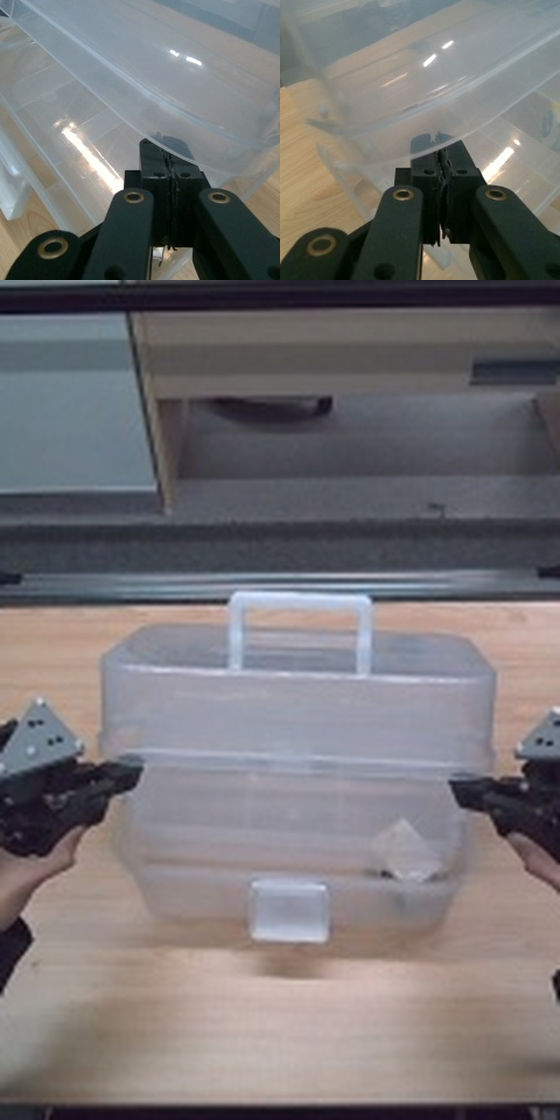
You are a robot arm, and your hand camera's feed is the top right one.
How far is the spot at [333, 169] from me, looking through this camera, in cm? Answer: It's roughly 30.7 cm from the lens.
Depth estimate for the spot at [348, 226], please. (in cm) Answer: It's 26.6 cm away.
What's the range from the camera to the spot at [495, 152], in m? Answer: Around 0.327 m.
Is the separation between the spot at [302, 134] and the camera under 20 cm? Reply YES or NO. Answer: NO
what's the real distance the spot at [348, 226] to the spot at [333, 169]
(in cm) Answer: Roughly 7.6 cm in a straight line.
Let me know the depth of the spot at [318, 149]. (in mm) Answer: The camera is 325 mm from the spot at [318, 149].
